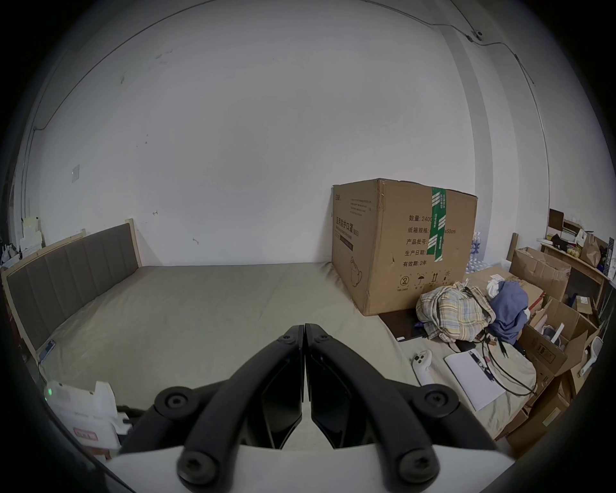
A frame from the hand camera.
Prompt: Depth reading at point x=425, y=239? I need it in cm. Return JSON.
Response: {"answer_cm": 57.6}

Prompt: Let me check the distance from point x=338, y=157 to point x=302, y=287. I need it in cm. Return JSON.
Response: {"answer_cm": 80.6}

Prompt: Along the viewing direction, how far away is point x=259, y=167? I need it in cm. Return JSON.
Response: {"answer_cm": 101.6}

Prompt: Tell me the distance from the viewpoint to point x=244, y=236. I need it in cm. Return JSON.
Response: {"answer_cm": 112.6}

